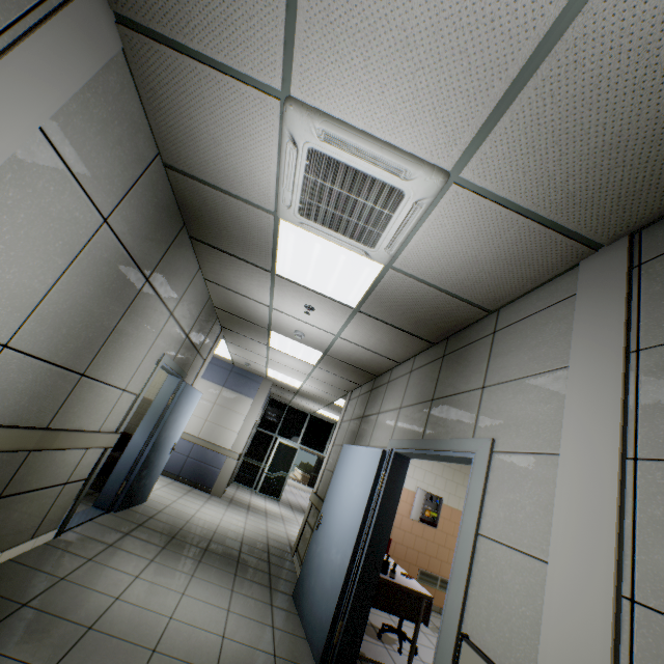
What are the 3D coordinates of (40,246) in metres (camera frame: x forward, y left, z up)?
(1.92, 1.69, 0.50)

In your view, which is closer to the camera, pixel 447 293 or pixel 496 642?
pixel 496 642

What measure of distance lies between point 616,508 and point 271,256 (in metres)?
3.04

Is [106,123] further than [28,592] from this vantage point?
No

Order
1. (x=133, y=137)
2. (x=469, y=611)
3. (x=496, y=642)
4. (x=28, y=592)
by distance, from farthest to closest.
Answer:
(x=28, y=592) → (x=133, y=137) → (x=469, y=611) → (x=496, y=642)

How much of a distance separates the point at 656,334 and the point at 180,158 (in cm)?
308

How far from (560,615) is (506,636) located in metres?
0.37

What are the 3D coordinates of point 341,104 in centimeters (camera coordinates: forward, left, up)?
(171, -5, 117)

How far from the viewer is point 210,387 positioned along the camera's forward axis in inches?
371

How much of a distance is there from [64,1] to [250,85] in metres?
0.84

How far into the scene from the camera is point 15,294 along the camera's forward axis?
1890mm

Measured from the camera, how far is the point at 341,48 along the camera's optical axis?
58.3 inches

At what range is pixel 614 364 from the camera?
5.04ft

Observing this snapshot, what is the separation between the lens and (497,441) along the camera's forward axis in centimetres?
213

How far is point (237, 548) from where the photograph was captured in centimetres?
540

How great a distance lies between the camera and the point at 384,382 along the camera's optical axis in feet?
17.0

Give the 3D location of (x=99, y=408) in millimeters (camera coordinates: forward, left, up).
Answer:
(3314, 2325, -761)

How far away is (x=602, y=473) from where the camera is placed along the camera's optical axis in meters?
1.39

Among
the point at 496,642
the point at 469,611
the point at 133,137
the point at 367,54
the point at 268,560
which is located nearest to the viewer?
the point at 367,54

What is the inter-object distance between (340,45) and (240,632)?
15.0 ft

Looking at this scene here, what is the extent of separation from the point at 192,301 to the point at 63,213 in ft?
8.44

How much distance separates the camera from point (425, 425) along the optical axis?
3.20 meters

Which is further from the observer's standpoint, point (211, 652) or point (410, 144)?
point (211, 652)
